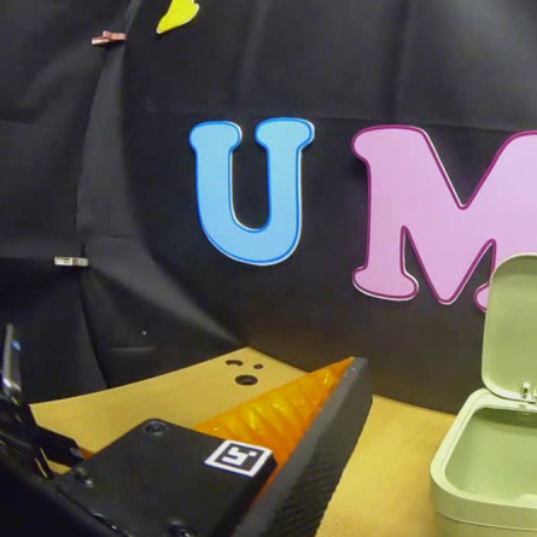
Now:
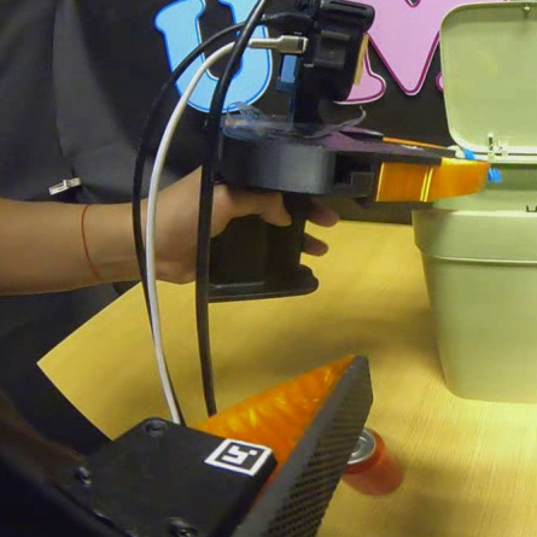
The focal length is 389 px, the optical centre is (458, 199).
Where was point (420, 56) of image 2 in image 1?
[462, 265]
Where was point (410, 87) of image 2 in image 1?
[445, 296]
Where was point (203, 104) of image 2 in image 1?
[224, 246]
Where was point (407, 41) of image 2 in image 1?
[449, 247]
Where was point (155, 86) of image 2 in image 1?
[180, 205]
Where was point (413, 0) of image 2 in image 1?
[463, 201]
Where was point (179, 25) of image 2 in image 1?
[212, 151]
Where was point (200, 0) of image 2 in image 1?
[238, 130]
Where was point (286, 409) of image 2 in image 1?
on the gripper
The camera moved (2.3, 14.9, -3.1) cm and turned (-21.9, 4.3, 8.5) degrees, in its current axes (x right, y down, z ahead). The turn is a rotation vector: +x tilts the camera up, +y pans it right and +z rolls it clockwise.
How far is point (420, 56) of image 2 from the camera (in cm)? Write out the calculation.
Same point in image 1: (462, 265)
Lens distortion: too large to triangulate
Depth by eye ≈ 57.4 cm
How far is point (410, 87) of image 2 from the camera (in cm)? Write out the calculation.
Same point in image 1: (445, 296)
Lens distortion: too large to triangulate
Depth by eye ≈ 60.8 cm
